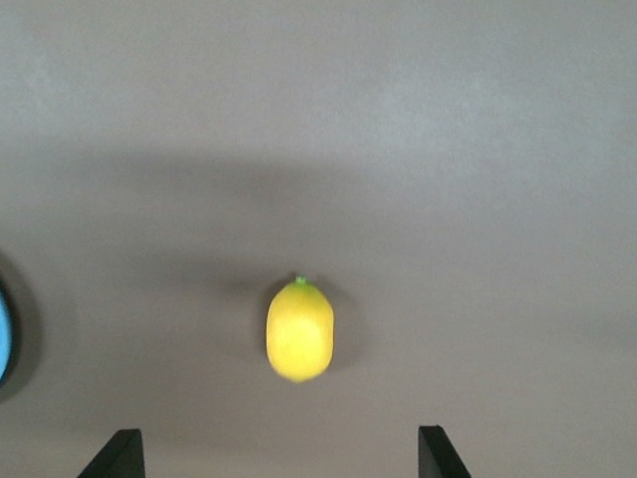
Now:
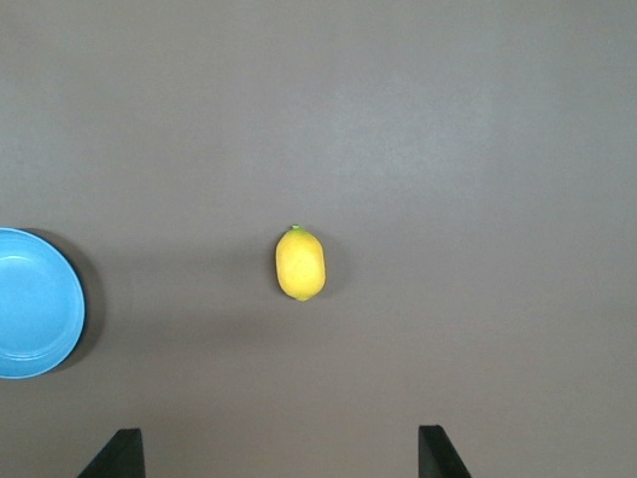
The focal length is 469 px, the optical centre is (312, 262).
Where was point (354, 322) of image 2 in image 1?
[363, 408]
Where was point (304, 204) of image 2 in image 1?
[318, 246]
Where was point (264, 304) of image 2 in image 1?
[247, 368]
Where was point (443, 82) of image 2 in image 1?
[547, 98]
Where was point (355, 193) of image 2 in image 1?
[391, 241]
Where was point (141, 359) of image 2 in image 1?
[82, 410]
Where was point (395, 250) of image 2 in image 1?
[434, 324]
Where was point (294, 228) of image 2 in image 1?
[298, 282]
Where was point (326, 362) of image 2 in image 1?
[319, 451]
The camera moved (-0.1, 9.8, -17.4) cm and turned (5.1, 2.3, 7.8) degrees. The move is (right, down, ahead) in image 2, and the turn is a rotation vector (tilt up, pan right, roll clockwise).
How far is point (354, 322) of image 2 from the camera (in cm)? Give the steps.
In image 1: (363, 408)
Lens distortion: small
With the camera's turn undone = (363, 408) rotated by (-5.1, -2.3, -7.8) degrees = (368, 447)
Parallax in y = 447 - 322 = 125 px
Pixels from centre = 447 - 262 = 185 px
Depth = (focal length × move down - pixels from centre × move ahead) / parallax = (469 × 9.8 - 185 × (-17.4)) / 125 = (4596.2 - (-3219)) / 125 = 7815.2 / 125 = 62.5 cm
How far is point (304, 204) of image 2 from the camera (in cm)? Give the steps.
In image 1: (318, 246)
Lens distortion: small
With the camera's turn undone = (318, 246) rotated by (-5.1, -2.3, -7.8) degrees = (300, 288)
Parallax in y = 288 - 204 = 84 px
Pixels from centre = 288 - 262 = 26 px
Depth = (focal length × move down - pixels from centre × move ahead) / parallax = (469 × 9.8 - 26 × (-17.4)) / 84 = (4596.2 - (-452.4)) / 84 = 5048.6 / 84 = 60.1 cm
